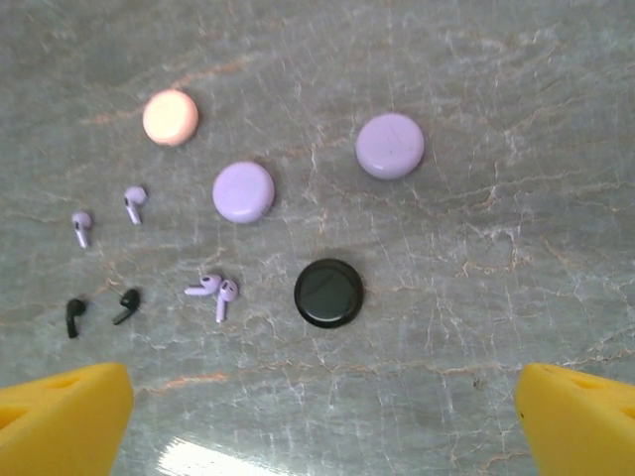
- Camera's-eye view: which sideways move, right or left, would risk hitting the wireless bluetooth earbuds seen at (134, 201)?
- Left.
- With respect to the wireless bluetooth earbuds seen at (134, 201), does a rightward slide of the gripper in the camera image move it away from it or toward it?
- Away from it.
